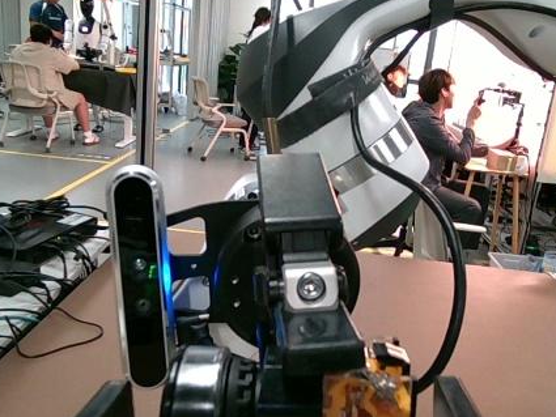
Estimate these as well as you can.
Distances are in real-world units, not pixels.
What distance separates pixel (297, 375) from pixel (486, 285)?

1254 millimeters

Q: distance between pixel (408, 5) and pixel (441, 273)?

1075 millimeters

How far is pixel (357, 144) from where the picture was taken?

372 millimeters

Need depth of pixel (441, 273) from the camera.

1339 millimeters

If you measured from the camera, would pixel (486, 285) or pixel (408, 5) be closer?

pixel (408, 5)

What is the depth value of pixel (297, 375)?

161 millimeters

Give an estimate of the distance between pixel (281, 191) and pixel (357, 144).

173 millimeters

